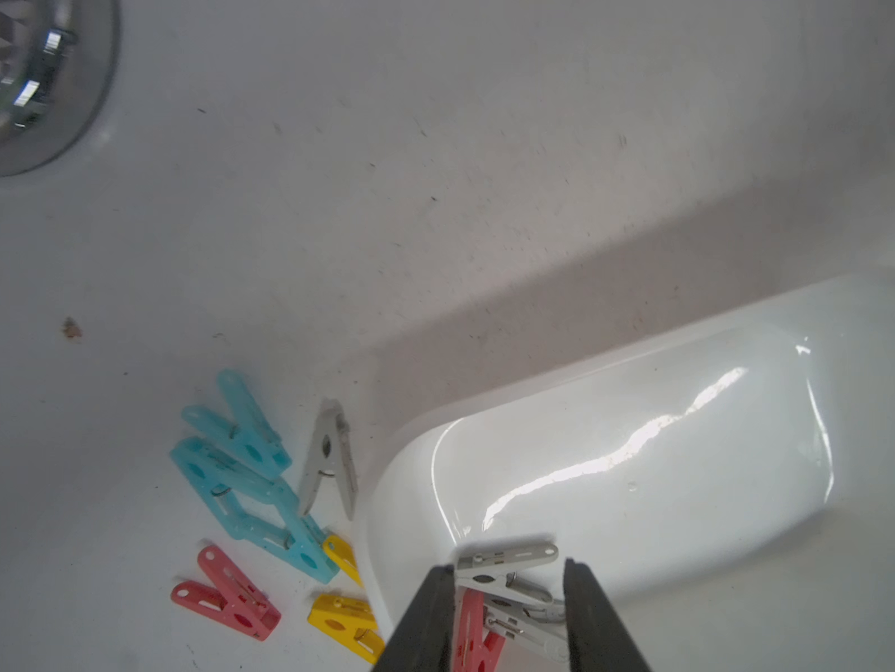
Which way, right or left, should a helper shove the yellow clothespin at <343, 617>, as seen by the camera, so the gap between it and the gripper grows?
left

Cutting the print down the middle and keeping only the left piece, would you still have most of the red clothespin at <235, 605>?
yes

